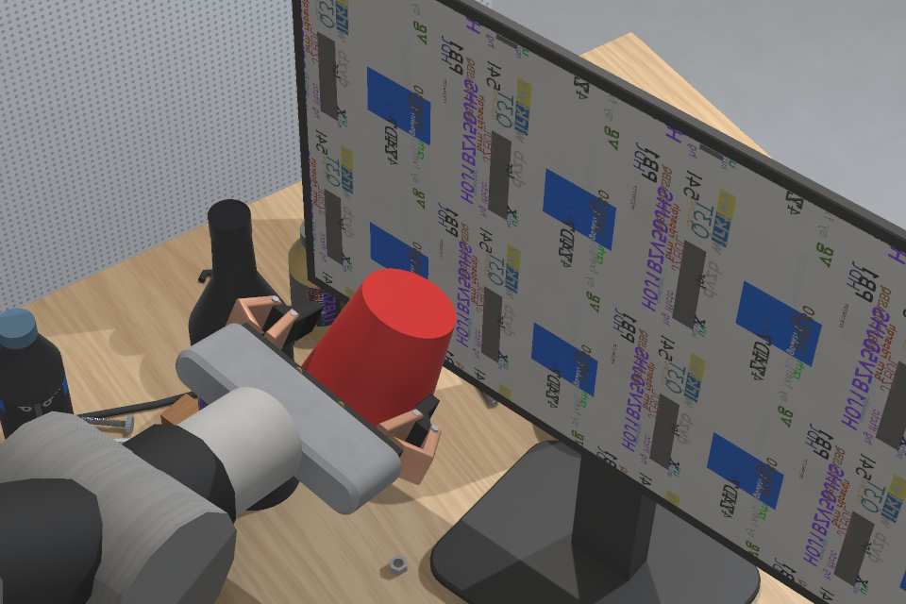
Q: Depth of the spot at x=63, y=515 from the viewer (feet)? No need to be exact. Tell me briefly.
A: 3 ft, roughly.
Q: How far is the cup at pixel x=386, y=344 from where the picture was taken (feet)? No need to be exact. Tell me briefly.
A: About 4 ft.
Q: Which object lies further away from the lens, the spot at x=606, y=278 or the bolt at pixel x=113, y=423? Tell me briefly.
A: The bolt at pixel x=113, y=423 is deeper.
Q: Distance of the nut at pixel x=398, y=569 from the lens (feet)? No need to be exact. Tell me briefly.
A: Somewhere near 5 ft.
